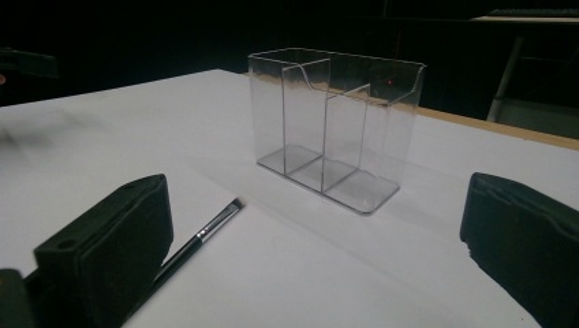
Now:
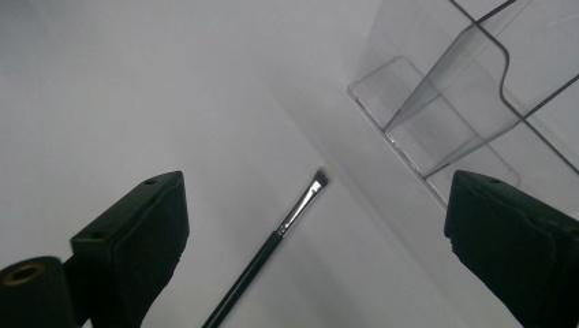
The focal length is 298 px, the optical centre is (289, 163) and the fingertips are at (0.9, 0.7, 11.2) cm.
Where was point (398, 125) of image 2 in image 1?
[296, 172]
